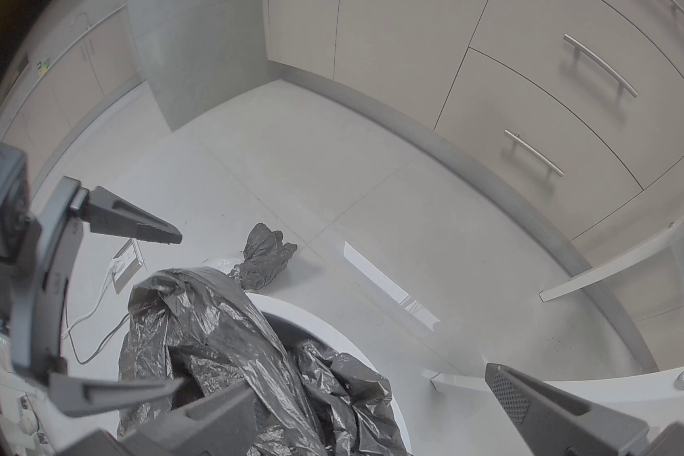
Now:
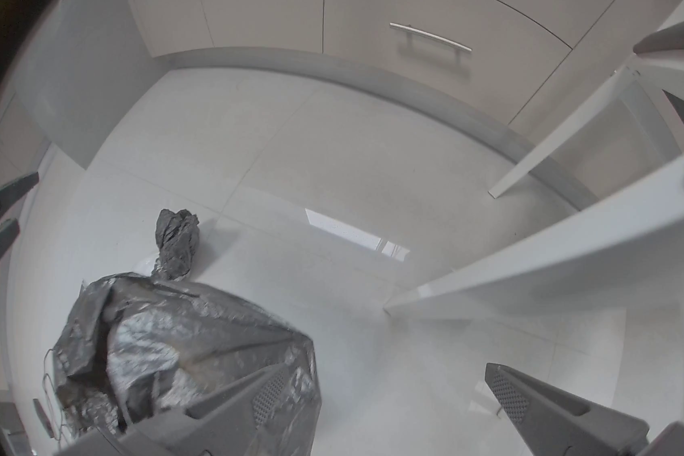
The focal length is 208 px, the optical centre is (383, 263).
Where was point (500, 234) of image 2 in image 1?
[541, 336]
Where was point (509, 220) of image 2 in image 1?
[550, 325]
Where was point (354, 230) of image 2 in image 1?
[424, 303]
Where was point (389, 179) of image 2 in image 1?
[462, 265]
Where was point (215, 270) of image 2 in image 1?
[287, 295]
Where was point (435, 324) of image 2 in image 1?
[468, 405]
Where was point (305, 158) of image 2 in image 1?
[395, 222]
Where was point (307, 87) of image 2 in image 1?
[406, 152]
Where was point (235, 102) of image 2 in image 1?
[340, 142]
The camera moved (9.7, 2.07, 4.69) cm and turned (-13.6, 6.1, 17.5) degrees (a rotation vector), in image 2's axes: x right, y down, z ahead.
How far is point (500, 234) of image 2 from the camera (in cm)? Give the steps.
In image 1: (541, 336)
Lens distortion: too large to triangulate
Depth ≈ 43.8 cm
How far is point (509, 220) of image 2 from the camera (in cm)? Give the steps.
In image 1: (550, 325)
Lens distortion: too large to triangulate
Depth ≈ 45.4 cm
